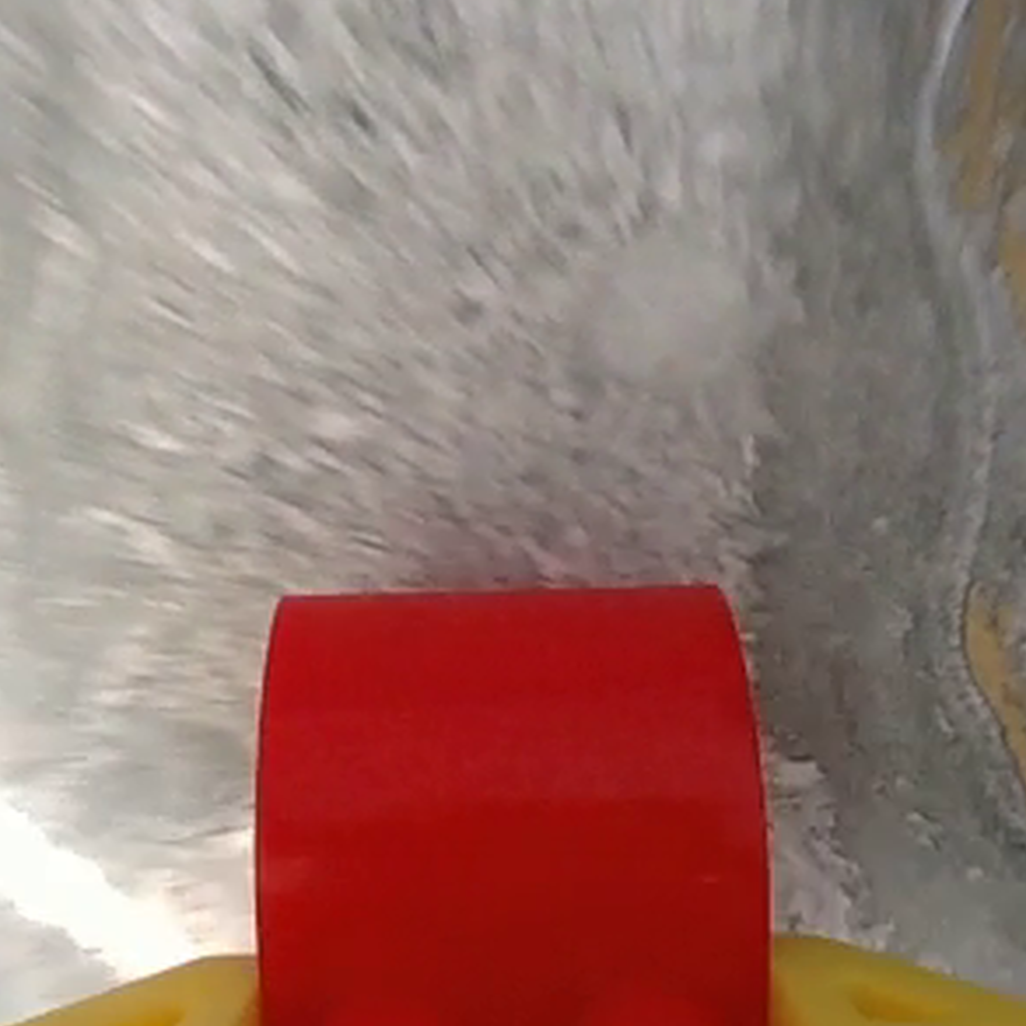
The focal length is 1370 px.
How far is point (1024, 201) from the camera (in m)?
0.101
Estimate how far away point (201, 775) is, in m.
0.113
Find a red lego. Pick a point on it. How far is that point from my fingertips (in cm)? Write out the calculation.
Where the fingertips would meet: pixel (514, 1009), depth ≈ 9.3 cm
Red lego: pixel (513, 803), depth ≈ 8.4 cm
Forward = object depth - fingertip depth = 8.4 - 9.3 = -0.9 cm
Right of the fingertips ≈ 0.0 cm
Down from the fingertips ≈ -1.6 cm
Distance = √(forward² + right² + down²) = √((-0.9)² + 0.0² + (-1.6)²) = 1.8 cm
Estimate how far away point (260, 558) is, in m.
0.108
